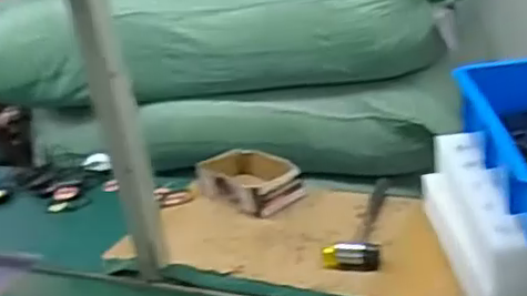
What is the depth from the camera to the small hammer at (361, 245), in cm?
114.3
